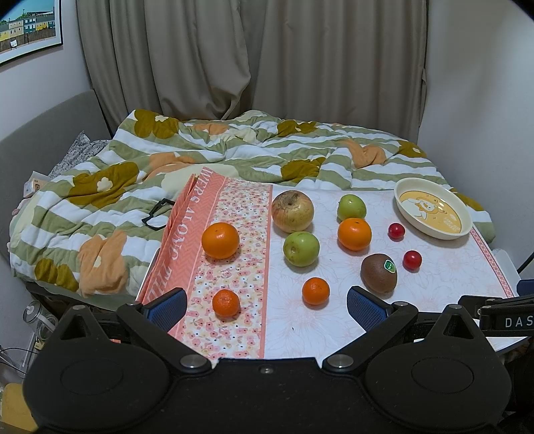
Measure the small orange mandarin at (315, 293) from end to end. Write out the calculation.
True size ~ 3.7 cm
Endpoints: (315, 277), (315, 305)
Size in pixels = 305 - 277 = 28 px
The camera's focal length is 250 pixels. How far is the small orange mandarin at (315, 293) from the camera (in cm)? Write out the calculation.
Distance = focal length * true size / size in pixels = 250 * 3.7 / 28 = 33.0 cm
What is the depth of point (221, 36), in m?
1.018
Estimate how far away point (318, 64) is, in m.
1.218
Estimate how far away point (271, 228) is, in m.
0.440
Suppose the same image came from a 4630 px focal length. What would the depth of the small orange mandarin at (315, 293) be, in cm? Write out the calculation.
Distance = focal length * true size / size in pixels = 4630 * 3.7 / 28 = 611.8 cm
